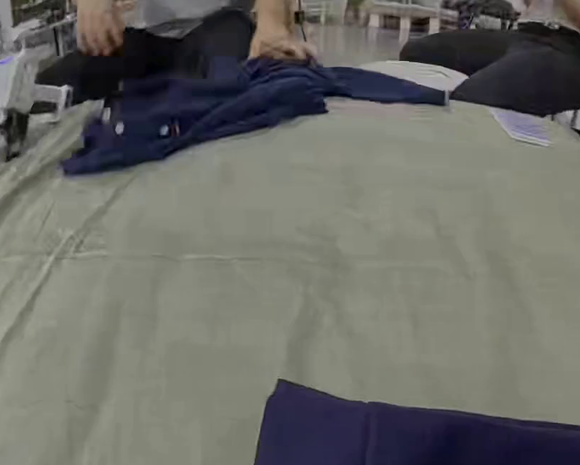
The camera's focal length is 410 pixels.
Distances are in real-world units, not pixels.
**distance the spot at (143, 423) and the spot at (423, 217)**
27.3 cm

**distance the spot at (419, 9) and the spot at (96, 159)**
742.6 cm

**distance the spot at (236, 418) and the spot at (84, 367)**
11.2 cm

**nearer the camera? the spot at (96, 159) or the spot at (143, 423)**
The spot at (143, 423)

